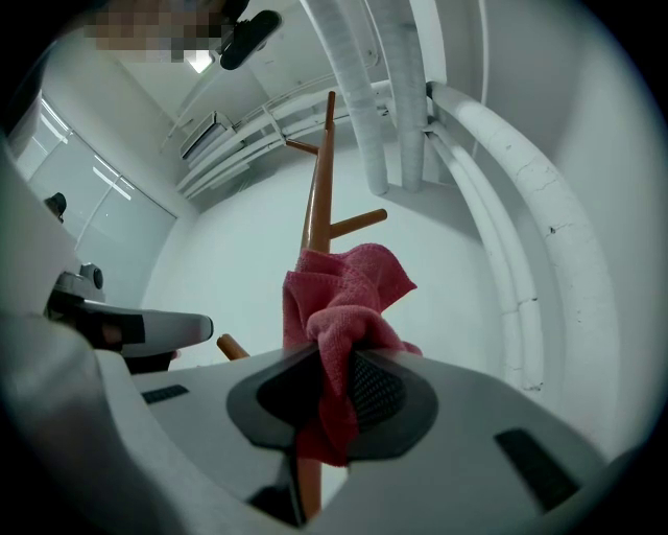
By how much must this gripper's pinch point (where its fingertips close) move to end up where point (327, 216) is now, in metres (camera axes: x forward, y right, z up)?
(0.069, 0.000, 0.107)

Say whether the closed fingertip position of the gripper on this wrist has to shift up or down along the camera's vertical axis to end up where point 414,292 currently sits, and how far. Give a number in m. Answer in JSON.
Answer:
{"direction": "down", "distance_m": 0.060}

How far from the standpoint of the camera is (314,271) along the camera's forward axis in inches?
4.38

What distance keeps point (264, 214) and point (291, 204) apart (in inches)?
10.14

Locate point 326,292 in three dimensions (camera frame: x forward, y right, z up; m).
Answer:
(0.106, -0.005, -0.019)

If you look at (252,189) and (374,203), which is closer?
(374,203)

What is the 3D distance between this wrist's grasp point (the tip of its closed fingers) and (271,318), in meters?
0.740

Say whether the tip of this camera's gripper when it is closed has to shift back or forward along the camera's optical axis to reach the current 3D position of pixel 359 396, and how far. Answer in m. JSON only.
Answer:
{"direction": "back", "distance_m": 0.027}

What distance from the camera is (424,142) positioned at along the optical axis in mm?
563

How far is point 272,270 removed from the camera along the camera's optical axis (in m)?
0.880

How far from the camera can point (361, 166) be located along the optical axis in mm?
1067

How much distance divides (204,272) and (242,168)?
1.225m

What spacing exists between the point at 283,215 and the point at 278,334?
31.27 inches

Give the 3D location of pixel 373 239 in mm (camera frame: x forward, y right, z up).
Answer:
(754, 194, 119)

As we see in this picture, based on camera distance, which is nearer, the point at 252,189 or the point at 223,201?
the point at 252,189

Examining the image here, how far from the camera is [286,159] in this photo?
1589mm

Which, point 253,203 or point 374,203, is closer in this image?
point 374,203

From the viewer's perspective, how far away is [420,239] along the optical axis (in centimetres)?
67.6

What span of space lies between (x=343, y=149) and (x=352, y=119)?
856 millimetres

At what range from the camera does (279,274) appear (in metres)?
0.852

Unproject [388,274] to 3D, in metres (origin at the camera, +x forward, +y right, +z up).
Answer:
(0.117, 0.042, -0.008)

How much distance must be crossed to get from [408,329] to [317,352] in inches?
22.24

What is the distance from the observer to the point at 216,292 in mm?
973

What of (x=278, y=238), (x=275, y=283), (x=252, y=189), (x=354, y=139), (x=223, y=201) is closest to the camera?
(x=275, y=283)

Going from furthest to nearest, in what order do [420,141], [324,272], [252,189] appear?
1. [252,189]
2. [420,141]
3. [324,272]

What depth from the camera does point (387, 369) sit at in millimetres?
63

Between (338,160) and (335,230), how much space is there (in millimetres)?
1337
